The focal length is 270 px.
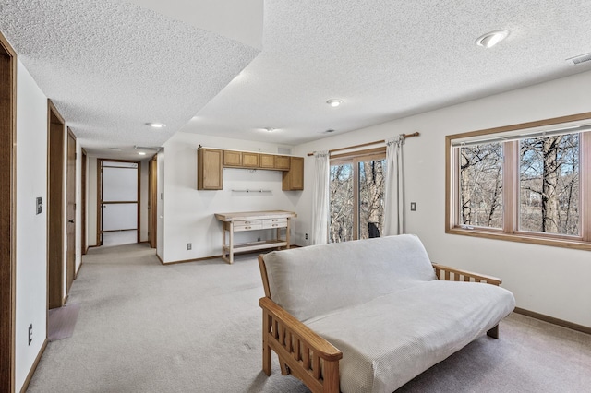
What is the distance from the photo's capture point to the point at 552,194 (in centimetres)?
283

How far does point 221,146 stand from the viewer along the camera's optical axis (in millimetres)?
5461

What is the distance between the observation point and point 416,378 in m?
1.88

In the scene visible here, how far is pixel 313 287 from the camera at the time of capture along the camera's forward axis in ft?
6.46

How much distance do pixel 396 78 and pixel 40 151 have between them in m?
3.12

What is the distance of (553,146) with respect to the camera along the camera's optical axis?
2.83 meters

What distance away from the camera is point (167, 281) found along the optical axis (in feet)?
13.0

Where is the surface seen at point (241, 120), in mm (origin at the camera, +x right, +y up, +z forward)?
(-826, 1165, 4199)

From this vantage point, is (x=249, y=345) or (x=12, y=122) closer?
(x=12, y=122)

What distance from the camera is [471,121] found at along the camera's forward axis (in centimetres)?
327

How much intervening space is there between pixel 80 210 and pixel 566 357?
6573 mm

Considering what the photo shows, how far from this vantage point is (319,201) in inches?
217

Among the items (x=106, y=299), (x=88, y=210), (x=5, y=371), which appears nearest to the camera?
(x=5, y=371)

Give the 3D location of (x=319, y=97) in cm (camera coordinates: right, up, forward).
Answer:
(28, 115, 318)

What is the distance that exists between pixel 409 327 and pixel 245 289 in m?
2.49

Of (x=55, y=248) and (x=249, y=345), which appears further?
(x=55, y=248)

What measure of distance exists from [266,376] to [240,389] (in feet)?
0.65

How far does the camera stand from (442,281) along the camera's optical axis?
2.53 metres

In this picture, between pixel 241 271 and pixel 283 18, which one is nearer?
pixel 283 18

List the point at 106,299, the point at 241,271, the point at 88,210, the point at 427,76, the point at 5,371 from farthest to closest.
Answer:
the point at 88,210
the point at 241,271
the point at 106,299
the point at 427,76
the point at 5,371

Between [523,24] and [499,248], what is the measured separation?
2257 millimetres

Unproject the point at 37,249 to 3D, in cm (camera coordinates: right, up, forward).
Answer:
(-192, -40, 204)

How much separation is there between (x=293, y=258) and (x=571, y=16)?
7.74ft
